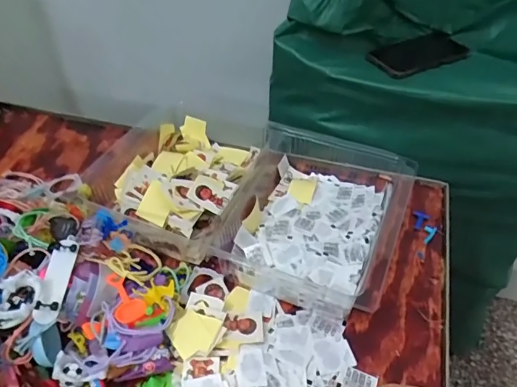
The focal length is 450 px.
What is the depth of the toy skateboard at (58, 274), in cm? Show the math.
Edge pixels: (70, 235), (41, 324)
Physical size ≈ 8.0 cm
Size in the image = √((70 − 41)² + (324 − 235)²) = 94 px
Depth = focal length × physical size ÷ size in the image = 450 × 8.0 ÷ 94 = 38.3 cm
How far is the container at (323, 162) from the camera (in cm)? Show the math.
Edge pixels: (218, 216), (389, 264)
Physical size ≈ 19.2 cm
Size in the image = √((389 − 218)² + (264 − 216)²) = 178 px
Depth = focal length × physical size ÷ size in the image = 450 × 19.2 ÷ 178 = 48.5 cm
